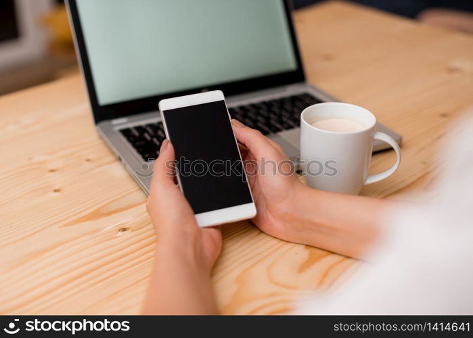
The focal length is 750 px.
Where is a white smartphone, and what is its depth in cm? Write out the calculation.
Location: (208, 158)
Endpoints: (186, 96), (228, 222)
Span in pixels = √((228 − 186)² + (222 − 96)²) = 133 px
Physical span ≈ 14.1 cm
Depth = focal length × physical span / span in pixels = 750 × 14.1 / 133 = 79.5 cm
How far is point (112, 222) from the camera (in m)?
0.835
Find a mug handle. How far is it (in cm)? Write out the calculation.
Location: (395, 165)
Endpoints: (379, 180), (390, 136)
Span in pixels = √((390 − 379)² + (180 − 136)²) = 45 px
Physical span ≈ 4.9 cm
Depth = focal length × physical span / span in pixels = 750 × 4.9 / 45 = 81.7 cm
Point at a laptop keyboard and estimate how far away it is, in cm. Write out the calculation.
Location: (244, 113)
Endpoints: (129, 142), (319, 101)
Span in pixels = √((319 − 129)² + (142 − 101)²) = 194 px
Physical span ≈ 25.2 cm
Depth = focal length × physical span / span in pixels = 750 × 25.2 / 194 = 97.4 cm
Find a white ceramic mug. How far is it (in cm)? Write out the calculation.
Location: (340, 149)
Endpoints: (304, 109), (371, 182)
Span in pixels = √((371 − 304)² + (182 − 109)²) = 99 px
Physical span ≈ 10.8 cm
Depth = focal length × physical span / span in pixels = 750 × 10.8 / 99 = 81.8 cm
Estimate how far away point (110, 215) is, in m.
0.845
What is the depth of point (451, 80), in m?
1.140
